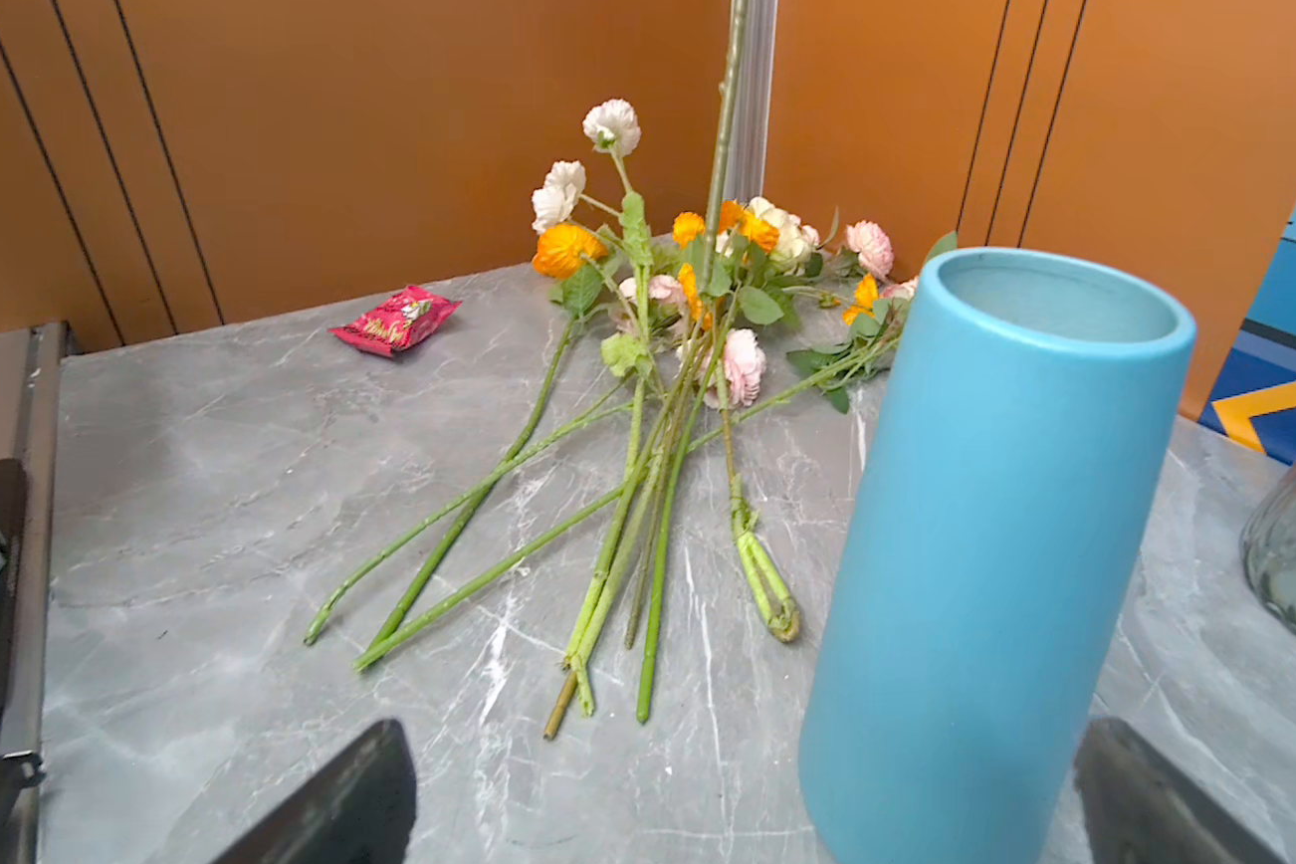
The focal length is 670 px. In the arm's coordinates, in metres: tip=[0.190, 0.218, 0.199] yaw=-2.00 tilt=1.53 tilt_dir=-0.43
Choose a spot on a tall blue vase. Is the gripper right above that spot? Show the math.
Tall blue vase: pixel (1036, 381)
Going straight down, the gripper lands: below the image
Error right in the image ≈ 0.071 m
Error up in the image ≈ 0.080 m
Image right, in the arm's axes = (cos(yaw), sin(yaw)) = (cos(-2.00), sin(-2.00)) = (-0.416, -0.909)
Image up, in the arm's axes = (-sin(yaw), cos(yaw)) = (0.909, -0.416)
Move = error right × image right + error up × image up = 0.071 × (-0.416, -0.909) + 0.080 × (0.909, -0.416) = (0.043, -0.098) m
Target = tip + move = (0.190, 0.218) + (0.043, -0.098) = (0.233, 0.120) m
Length of the move = √(0.043² + (-0.098)²) = 0.107 m
Lined up (within 0.02 m)? 0.107 ≥ 0.02, so no
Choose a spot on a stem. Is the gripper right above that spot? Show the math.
Stem: pixel (399, 639)
Going straight down, the gripper lands: below the image
Error right in the image ≈ -0.153 m
Error up in the image ≈ 0.169 m
Image right, in the arm's axes = (cos(yaw), sin(yaw)) = (cos(-2.00), sin(-2.00)) = (-0.416, -0.909)
Image up, in the arm's axes = (-sin(yaw), cos(yaw)) = (0.909, -0.416)
Move = error right × image right + error up × image up = -0.153 × (-0.416, -0.909) + 0.169 × (0.909, -0.416) = (0.217, 0.069) m
Target = tip + move = (0.190, 0.218) + (0.217, 0.069) = (0.407, 0.287) m
Length of the move = √(0.217² + 0.069²) = 0.228 m
Lined up (within 0.02 m)? 0.228 ≥ 0.02, so no
